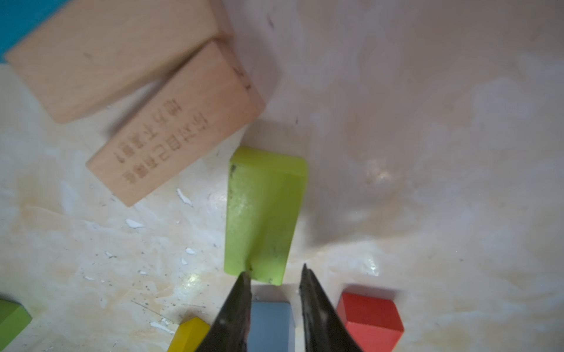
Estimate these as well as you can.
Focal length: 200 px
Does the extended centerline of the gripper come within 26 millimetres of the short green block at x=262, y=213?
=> Nope.
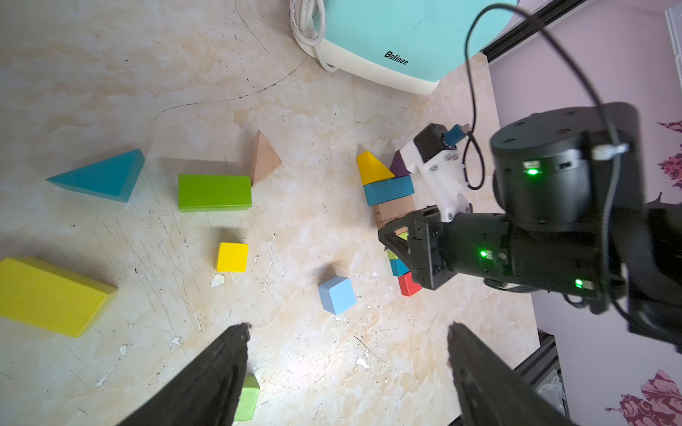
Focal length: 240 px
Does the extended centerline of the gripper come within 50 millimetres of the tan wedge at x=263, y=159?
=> Nope.
